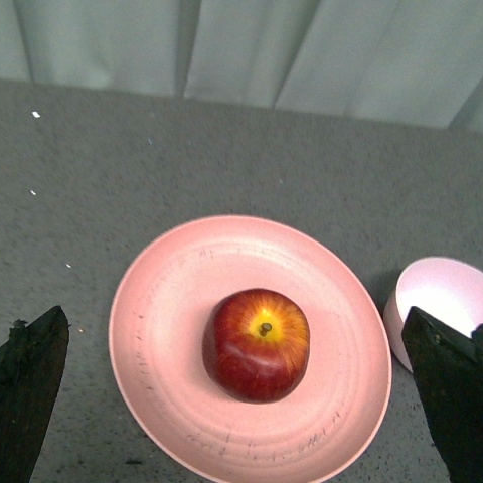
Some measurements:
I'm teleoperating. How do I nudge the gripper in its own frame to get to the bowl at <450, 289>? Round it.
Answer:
Go 24 centimetres right, 16 centimetres down and 24 centimetres forward.
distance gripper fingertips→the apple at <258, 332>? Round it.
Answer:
It measures 18 centimetres.
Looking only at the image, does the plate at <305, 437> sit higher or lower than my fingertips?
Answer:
The plate at <305, 437> is lower in the image.
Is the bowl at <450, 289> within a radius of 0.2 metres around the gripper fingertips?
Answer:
Nope.
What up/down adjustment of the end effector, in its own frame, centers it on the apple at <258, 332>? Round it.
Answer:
Shift 12 centimetres down.
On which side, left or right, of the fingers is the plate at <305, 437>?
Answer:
The answer is right.
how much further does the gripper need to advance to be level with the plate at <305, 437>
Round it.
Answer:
11 centimetres or so.
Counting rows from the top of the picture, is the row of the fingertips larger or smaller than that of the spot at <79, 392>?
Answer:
The row number is smaller for the fingertips.
